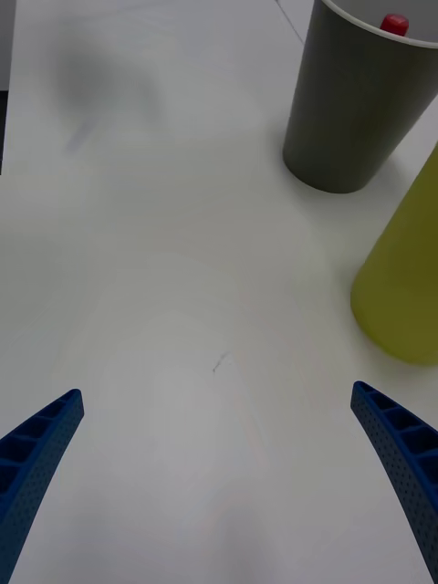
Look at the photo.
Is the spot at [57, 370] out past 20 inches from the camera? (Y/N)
N
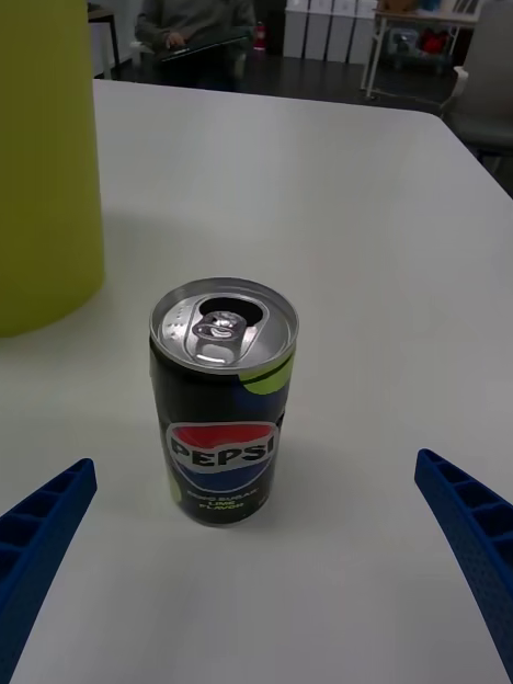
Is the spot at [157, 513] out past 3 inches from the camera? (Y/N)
Y
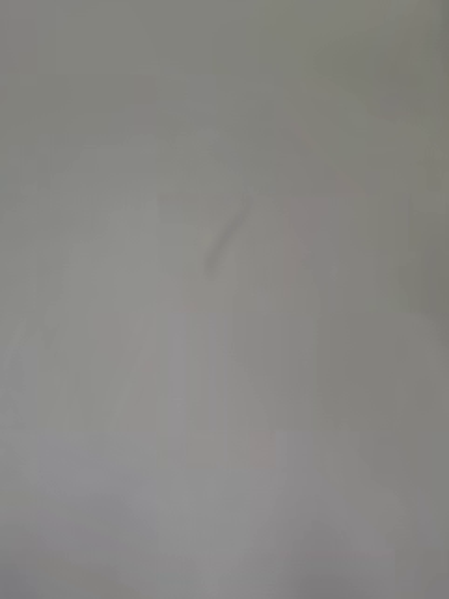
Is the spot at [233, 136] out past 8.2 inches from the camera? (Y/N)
Y
